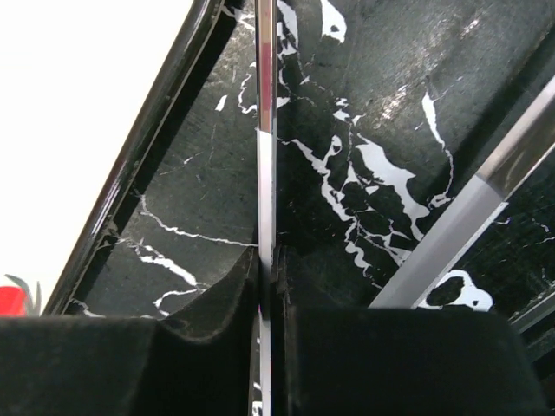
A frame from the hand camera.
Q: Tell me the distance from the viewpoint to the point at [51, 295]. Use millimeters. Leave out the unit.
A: 169
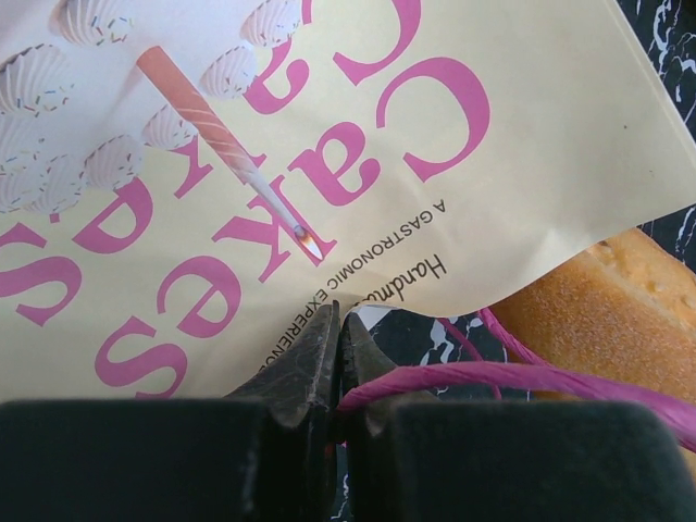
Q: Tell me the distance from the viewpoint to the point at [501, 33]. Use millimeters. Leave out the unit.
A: 137
